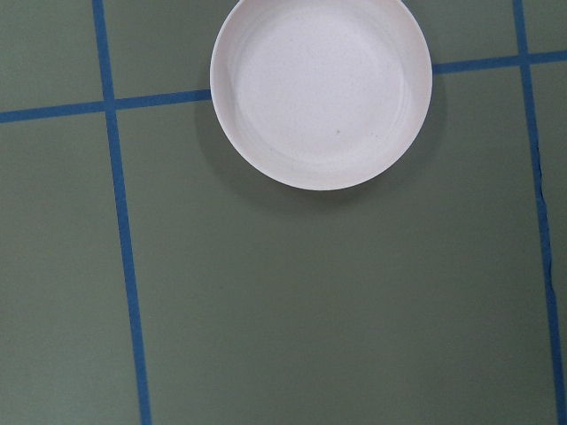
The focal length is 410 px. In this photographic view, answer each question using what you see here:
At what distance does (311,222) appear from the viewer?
0.397 m

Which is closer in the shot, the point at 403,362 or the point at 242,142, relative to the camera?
the point at 242,142

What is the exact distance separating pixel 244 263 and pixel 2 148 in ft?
0.830

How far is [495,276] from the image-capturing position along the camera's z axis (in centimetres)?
40.4

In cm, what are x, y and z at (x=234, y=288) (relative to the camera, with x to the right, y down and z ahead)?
(-4.7, 7.1, 39.5)

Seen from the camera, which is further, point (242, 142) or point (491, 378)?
point (491, 378)

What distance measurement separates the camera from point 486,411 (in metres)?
0.406

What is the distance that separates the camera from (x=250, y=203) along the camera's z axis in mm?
395

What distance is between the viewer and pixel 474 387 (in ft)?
1.329

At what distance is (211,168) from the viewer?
1.289 feet

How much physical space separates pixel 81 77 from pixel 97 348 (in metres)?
0.258

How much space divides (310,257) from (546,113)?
0.273 m

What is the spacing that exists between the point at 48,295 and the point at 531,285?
468 mm

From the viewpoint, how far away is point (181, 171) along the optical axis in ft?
1.286

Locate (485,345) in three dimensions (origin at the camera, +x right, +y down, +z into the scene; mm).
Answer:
(200, 130, 405)

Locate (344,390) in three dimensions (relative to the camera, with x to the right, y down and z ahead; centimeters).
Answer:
(5.9, 17.2, 40.1)

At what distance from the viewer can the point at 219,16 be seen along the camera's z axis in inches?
15.39

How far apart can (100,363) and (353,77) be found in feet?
1.192

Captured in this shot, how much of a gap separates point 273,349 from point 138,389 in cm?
13.4

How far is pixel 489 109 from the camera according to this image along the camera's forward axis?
402 mm
